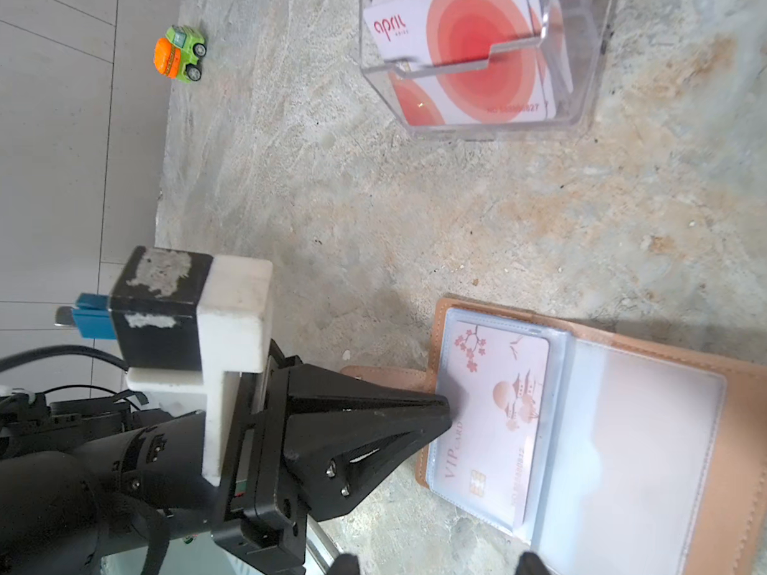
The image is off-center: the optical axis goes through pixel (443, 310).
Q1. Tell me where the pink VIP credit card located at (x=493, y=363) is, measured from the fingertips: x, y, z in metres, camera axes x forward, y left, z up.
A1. 0.113, -0.030, 0.037

